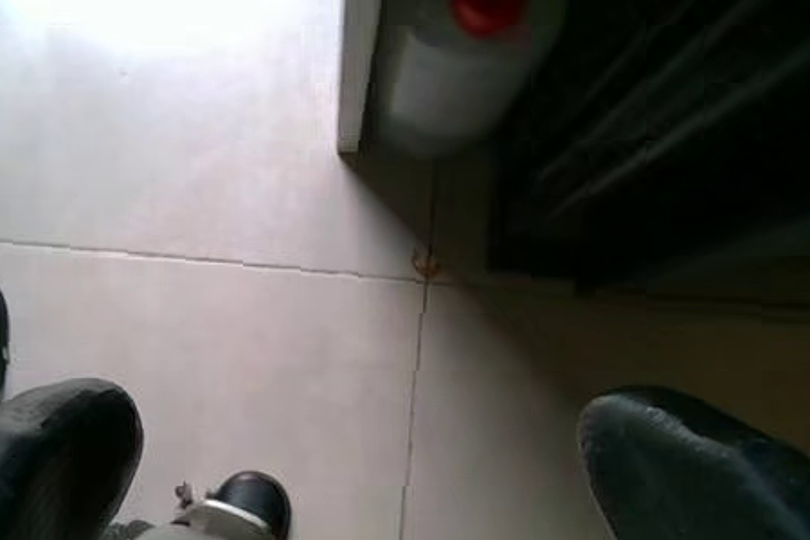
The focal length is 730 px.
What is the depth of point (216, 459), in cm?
62.6
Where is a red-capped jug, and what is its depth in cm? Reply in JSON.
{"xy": [454, 45], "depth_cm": 43.2}
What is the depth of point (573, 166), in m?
0.452
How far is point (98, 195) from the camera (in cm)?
63.6
